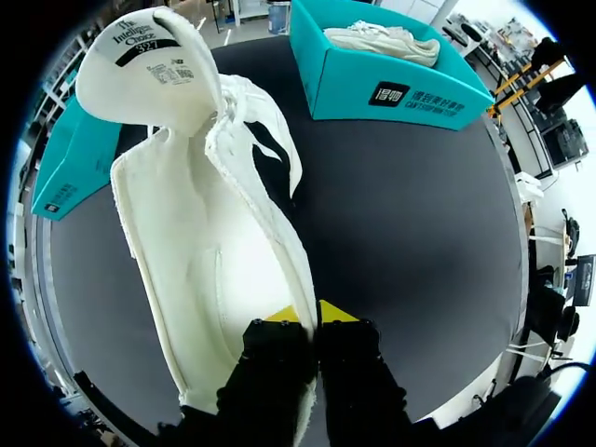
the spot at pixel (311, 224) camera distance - 26.1 centimetres
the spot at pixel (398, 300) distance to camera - 26.2 centimetres
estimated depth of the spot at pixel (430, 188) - 29.4 centimetres
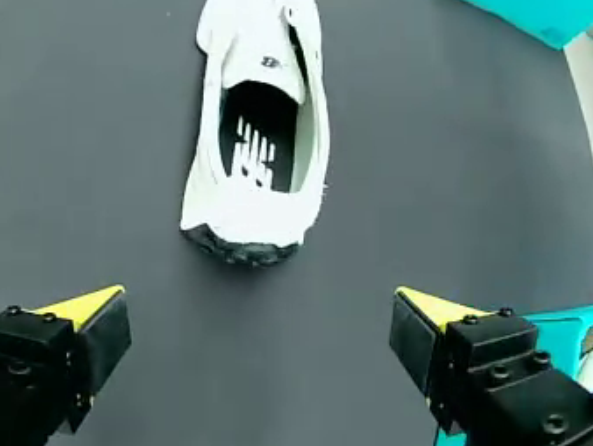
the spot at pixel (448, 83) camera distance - 37.3 centimetres
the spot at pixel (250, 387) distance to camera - 26.1 centimetres
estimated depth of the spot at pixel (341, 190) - 31.0 centimetres
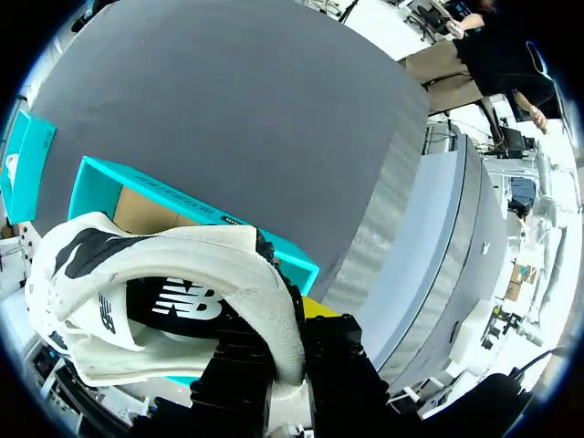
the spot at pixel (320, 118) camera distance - 35.0 centimetres
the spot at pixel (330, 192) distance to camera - 37.3 centimetres
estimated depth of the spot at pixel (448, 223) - 54.4 centimetres
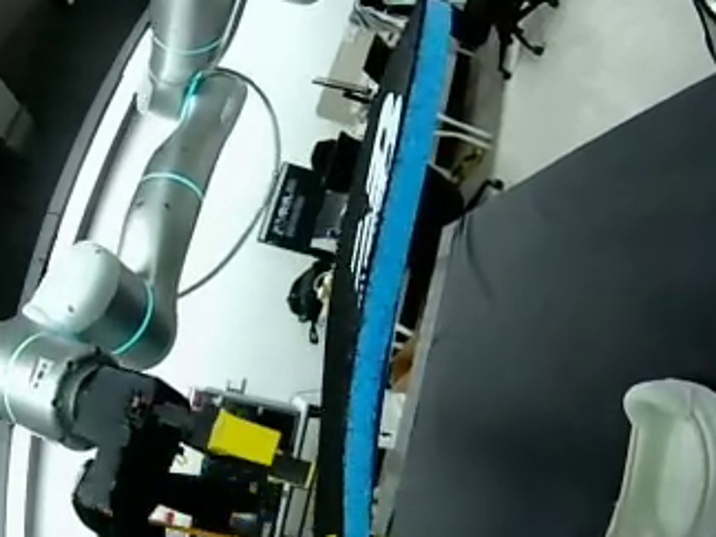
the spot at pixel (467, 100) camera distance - 368.7 centimetres
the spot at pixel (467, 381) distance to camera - 73.7 centimetres
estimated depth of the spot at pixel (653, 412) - 25.5 centimetres
